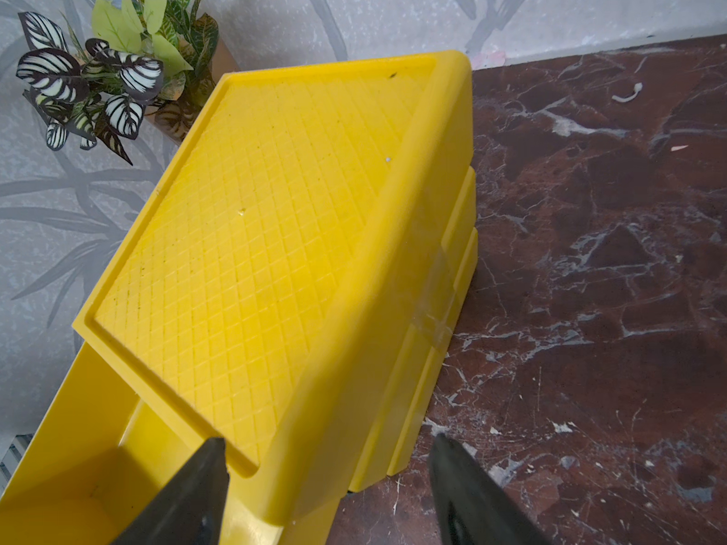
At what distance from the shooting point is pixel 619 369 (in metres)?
0.277

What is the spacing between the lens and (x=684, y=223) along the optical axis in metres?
0.304

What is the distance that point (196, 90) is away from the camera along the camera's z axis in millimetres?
402

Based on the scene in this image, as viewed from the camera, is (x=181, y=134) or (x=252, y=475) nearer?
(x=252, y=475)

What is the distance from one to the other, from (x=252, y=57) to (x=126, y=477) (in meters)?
0.634

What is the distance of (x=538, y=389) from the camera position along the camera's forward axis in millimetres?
288

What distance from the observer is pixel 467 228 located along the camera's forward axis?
24.2cm

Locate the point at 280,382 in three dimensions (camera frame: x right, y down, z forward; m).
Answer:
(-0.034, 0.042, 0.122)

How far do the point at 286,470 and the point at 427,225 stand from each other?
0.116 meters

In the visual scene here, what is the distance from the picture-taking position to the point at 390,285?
0.440 ft

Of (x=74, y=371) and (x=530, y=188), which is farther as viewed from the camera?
(x=530, y=188)

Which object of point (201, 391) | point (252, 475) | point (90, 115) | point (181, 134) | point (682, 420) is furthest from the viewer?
point (181, 134)

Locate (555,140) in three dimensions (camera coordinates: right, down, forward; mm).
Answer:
(209, -137, 372)

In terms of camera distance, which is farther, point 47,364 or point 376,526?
point 47,364

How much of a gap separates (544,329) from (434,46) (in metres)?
0.402

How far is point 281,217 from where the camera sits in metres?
0.157

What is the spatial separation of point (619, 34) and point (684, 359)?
1.169ft

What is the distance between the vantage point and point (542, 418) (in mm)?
280

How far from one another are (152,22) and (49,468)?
1.325ft

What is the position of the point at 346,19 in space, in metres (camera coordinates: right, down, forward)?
(-0.029, -0.358, 0.472)

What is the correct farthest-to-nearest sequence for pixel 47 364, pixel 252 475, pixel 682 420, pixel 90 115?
1. pixel 47 364
2. pixel 90 115
3. pixel 682 420
4. pixel 252 475

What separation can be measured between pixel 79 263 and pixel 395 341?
27.00 inches

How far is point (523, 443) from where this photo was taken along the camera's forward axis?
27.7 centimetres
